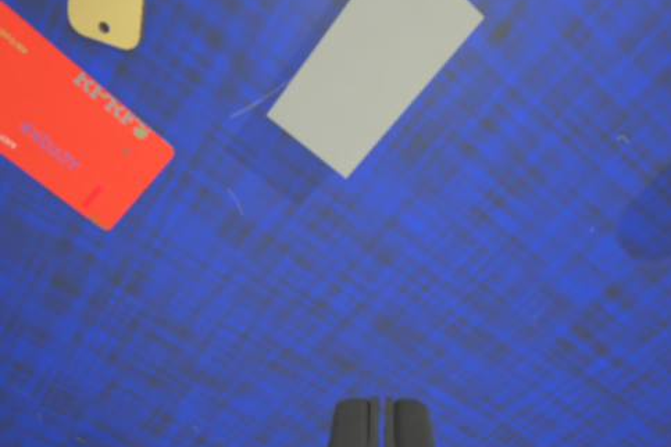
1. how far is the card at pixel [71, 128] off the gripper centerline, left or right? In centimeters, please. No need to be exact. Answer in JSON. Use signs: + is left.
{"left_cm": 13}
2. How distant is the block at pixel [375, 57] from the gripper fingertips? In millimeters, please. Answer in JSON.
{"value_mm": 122}
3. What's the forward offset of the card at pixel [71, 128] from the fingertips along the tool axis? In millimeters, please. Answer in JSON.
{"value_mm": 143}
